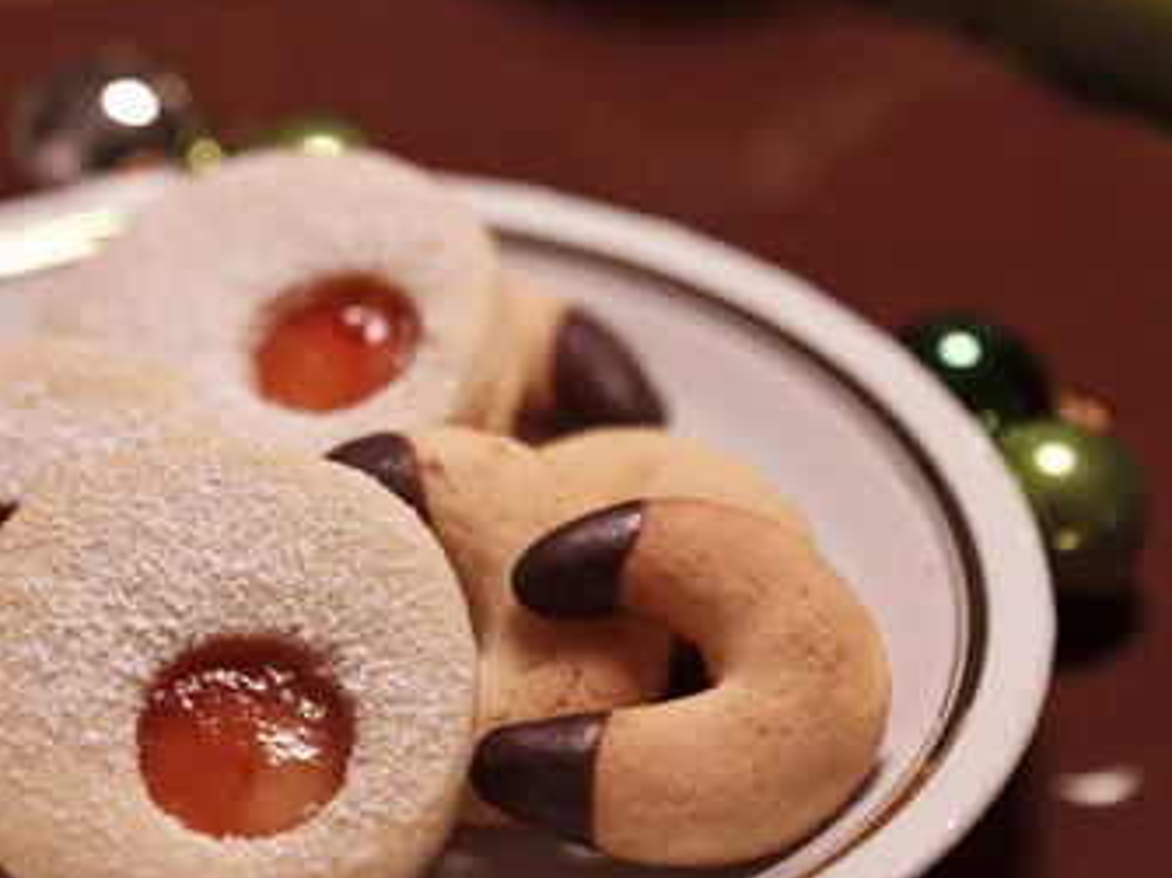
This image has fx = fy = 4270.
The estimated width of the red jam filling at pixel (243,739) is 2.0 centimetres.
The distance from the jam-filled cookie at pixel (208,701) to the red jam filling at pixel (243,739) is 0.5 centimetres.
Physically, the green ornament ball at pixel (1079,501) is about 2.0 centimetres in length.
Relative to the camera, the jam-filled cookie at pixel (208,701) sits at a depth of 40.3 centimetres.
